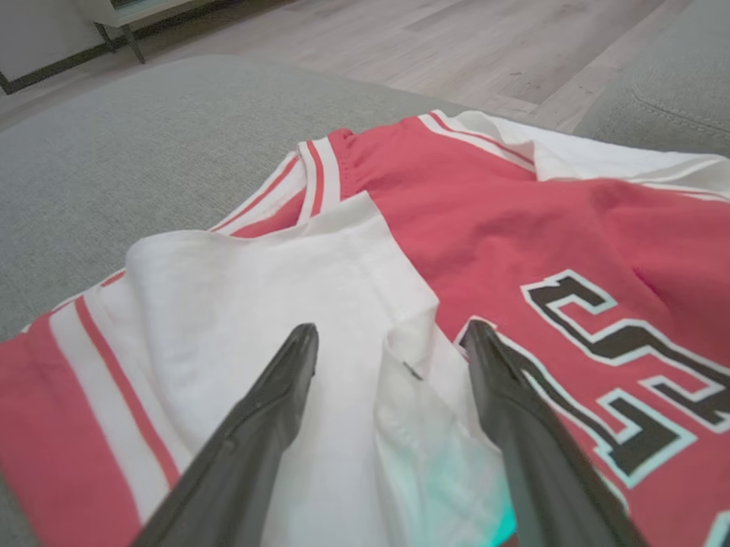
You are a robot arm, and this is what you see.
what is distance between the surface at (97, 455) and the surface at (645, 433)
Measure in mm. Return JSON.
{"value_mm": 147}

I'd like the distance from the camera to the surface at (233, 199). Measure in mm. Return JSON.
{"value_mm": 200}

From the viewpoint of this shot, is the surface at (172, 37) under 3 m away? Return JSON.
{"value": true}

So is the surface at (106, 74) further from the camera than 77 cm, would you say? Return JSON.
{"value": true}

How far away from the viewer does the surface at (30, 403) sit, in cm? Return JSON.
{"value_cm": 11.5}

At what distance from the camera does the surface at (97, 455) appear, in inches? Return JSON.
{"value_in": 3.9}

